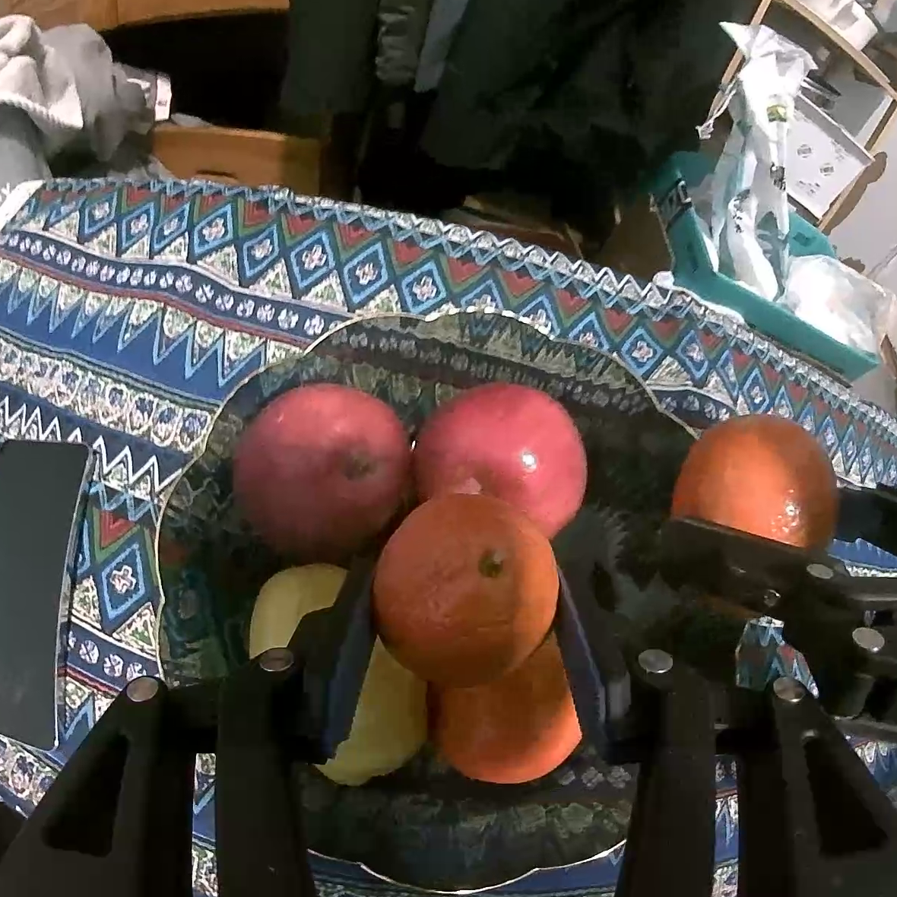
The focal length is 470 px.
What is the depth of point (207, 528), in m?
0.167
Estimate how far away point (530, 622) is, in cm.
9.3
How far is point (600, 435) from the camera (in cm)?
22.5
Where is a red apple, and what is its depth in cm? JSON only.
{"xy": [510, 444], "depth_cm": 17.5}
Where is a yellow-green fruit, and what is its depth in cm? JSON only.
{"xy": [391, 708], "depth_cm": 13.4}
